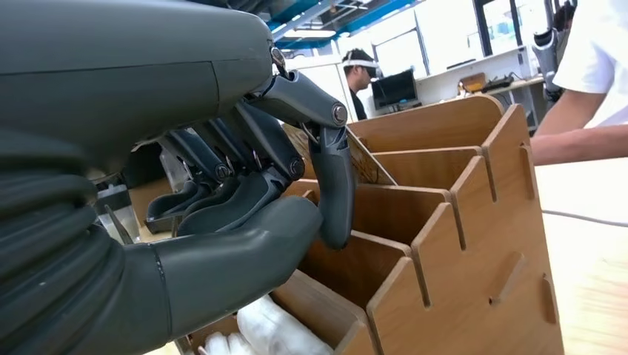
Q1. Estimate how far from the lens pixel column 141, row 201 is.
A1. about 95.5 cm

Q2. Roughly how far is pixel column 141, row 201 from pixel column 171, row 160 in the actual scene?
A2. about 14.9 cm

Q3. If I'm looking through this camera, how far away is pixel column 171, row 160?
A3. about 99.3 cm

